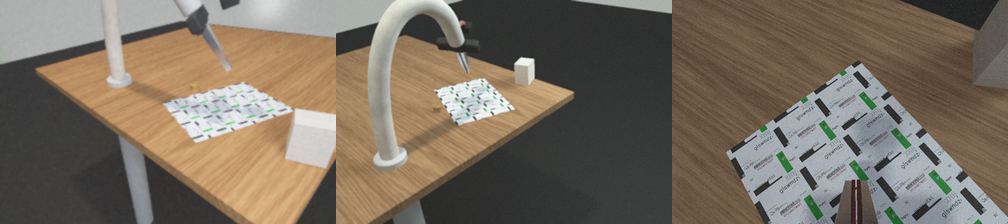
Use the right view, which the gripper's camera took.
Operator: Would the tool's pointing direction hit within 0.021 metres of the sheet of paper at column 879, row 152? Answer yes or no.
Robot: no
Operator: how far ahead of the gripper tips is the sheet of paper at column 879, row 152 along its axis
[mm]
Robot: 115 millimetres
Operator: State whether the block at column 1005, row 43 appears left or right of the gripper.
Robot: right
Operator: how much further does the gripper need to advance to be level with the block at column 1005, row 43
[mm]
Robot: 93 millimetres
